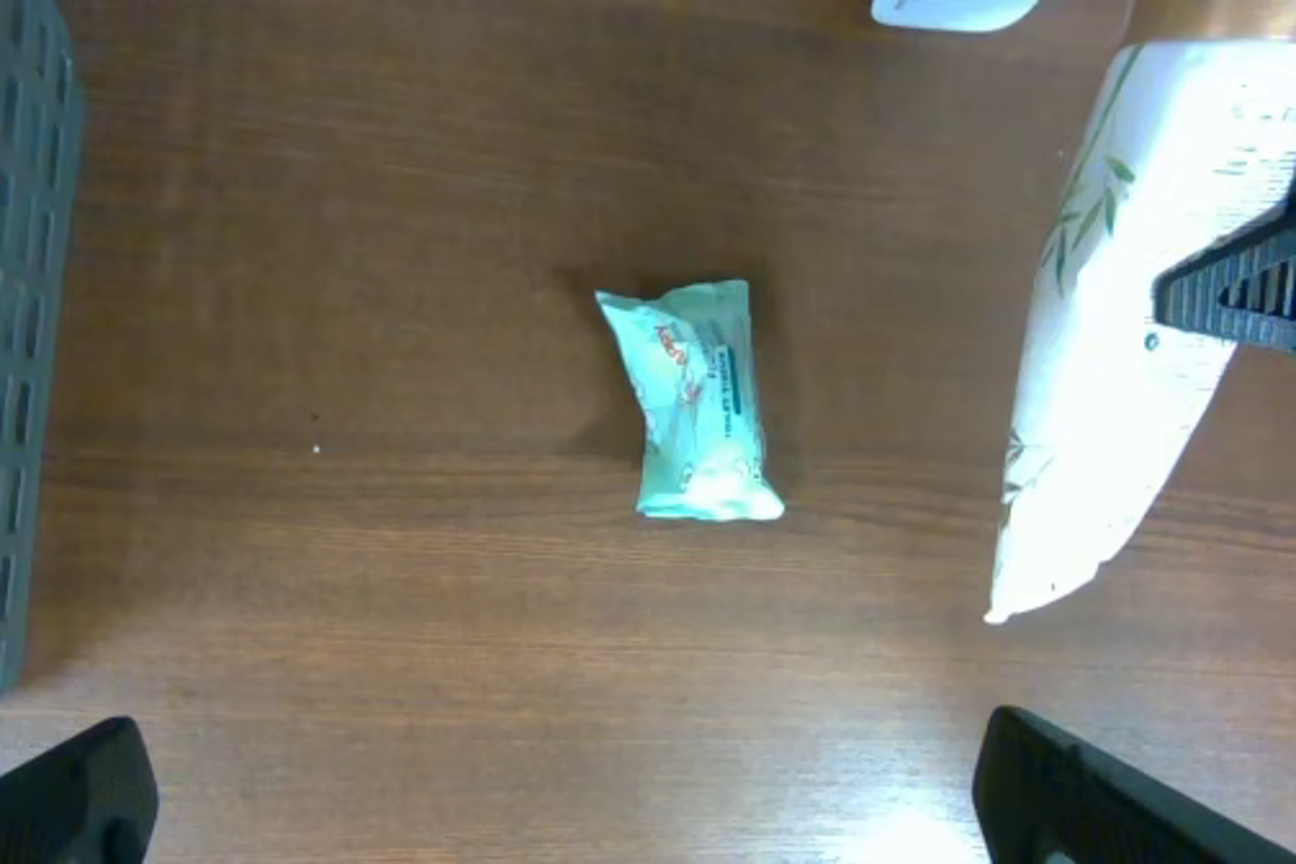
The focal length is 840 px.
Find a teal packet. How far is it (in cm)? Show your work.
Pixel: (695, 407)
Opposite edges: (672, 289), (710, 520)
Span in the image = √((710 − 672)² + (520 − 289)²) = 234 px
Real span ≈ 11.5 cm
Distance from the camera = focal length × real span ÷ span in the image = 840 × 11.5 ÷ 234 = 41.3 cm
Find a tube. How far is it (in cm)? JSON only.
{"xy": [1125, 335], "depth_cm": 28.5}
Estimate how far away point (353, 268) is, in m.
0.42
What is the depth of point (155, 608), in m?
0.40
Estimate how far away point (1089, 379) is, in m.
0.29
